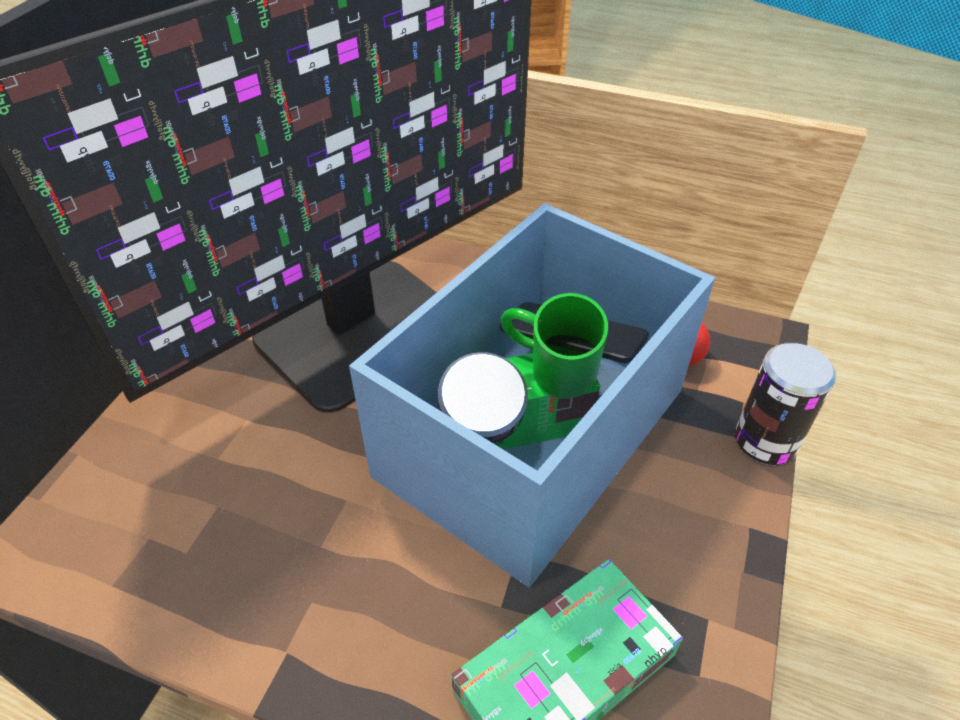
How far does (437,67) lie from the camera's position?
2.489ft

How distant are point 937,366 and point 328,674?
5.286 ft

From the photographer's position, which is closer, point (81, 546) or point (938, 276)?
point (81, 546)

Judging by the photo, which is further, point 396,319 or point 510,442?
point 396,319

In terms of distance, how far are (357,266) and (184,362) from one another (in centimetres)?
21.2

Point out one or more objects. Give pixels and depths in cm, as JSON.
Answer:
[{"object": "monitor", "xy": [262, 172], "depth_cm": 68.4}, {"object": "mug", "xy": [562, 322], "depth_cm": 72.7}]

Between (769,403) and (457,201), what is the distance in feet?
1.381

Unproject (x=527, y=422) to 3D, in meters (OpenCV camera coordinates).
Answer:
(0.049, 0.064, 0.767)

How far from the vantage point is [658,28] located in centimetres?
292.2

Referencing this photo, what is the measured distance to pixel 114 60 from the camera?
0.544 m

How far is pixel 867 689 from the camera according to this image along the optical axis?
1.225m

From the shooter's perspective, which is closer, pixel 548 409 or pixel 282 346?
pixel 548 409

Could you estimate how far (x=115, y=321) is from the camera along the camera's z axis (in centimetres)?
66.5

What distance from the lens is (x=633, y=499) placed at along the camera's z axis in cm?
75.4

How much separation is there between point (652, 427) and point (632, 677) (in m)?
0.290

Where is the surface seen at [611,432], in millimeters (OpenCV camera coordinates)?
(118, 65, 671)

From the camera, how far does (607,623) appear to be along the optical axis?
62.7cm

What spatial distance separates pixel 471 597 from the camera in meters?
0.683
